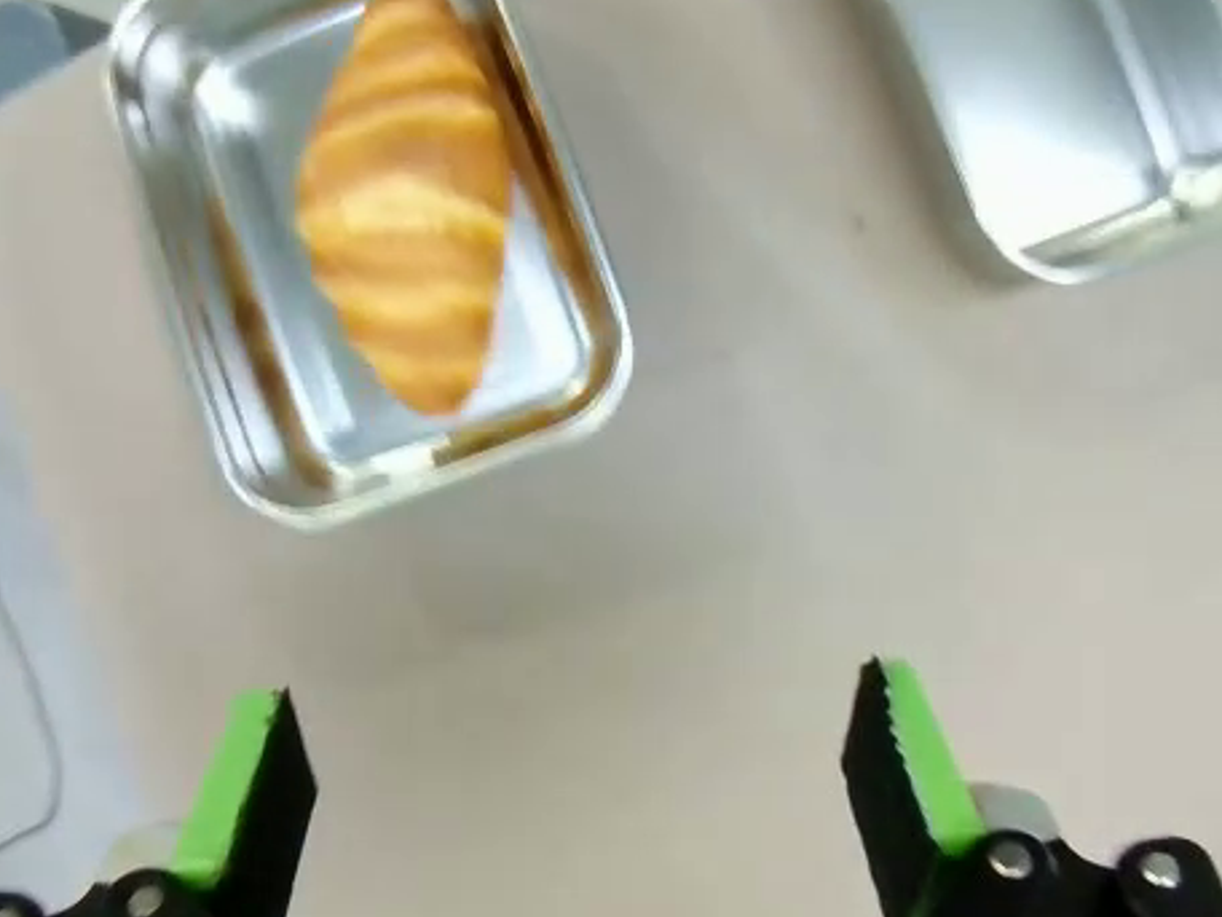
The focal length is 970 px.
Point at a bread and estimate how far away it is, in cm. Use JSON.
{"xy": [405, 164], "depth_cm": 27.9}
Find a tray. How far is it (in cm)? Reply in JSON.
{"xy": [1083, 71], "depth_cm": 29.8}
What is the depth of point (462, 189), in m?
0.28
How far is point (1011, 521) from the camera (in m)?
0.31
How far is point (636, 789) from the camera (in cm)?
33.2
